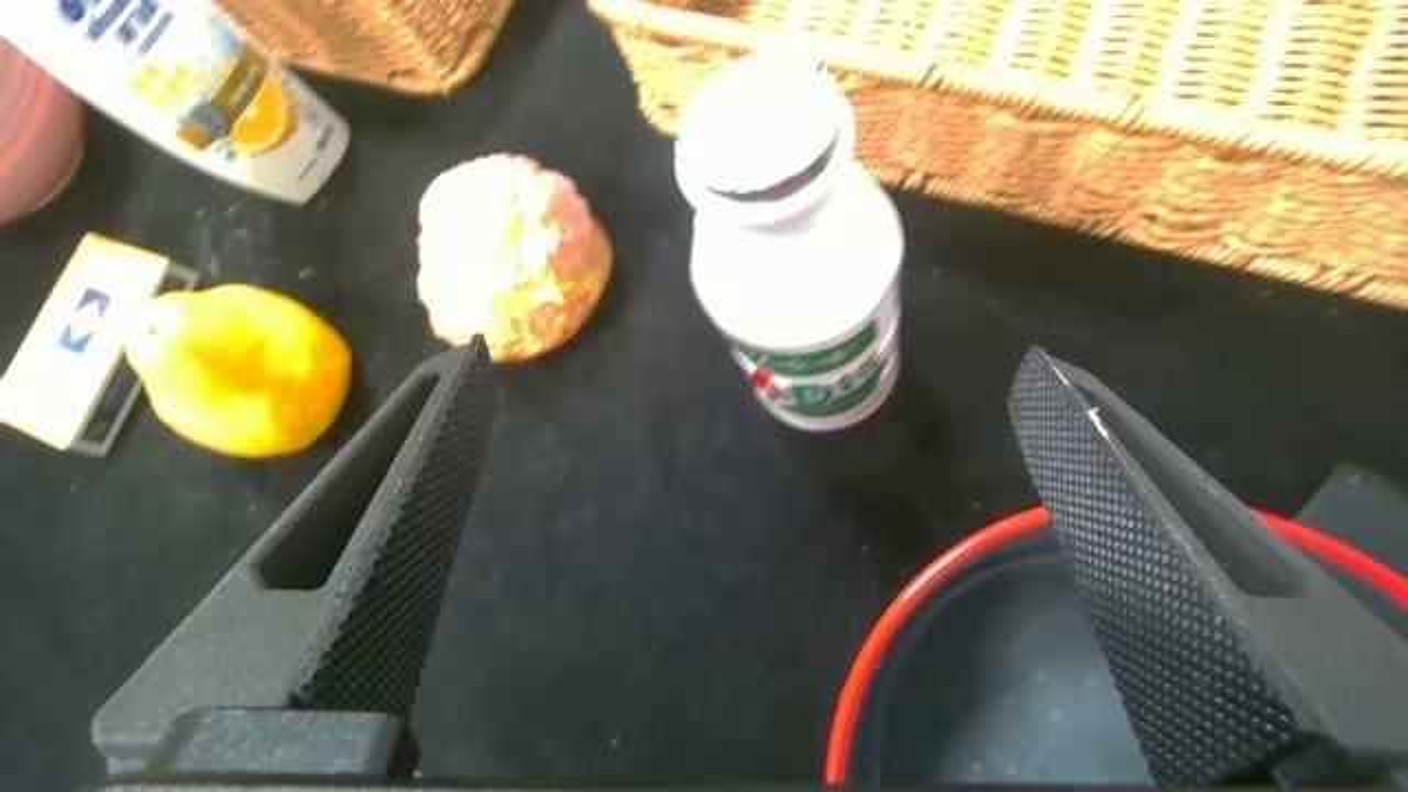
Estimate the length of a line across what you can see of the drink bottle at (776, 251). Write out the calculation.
Real size ≈ 4.9 cm
Edge pixels: (694, 289), (890, 199)
Size in the image = √((890 - 694)² + (289 - 199)²) = 216 px
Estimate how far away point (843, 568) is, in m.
0.24
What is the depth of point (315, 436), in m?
0.30
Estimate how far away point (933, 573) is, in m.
0.17
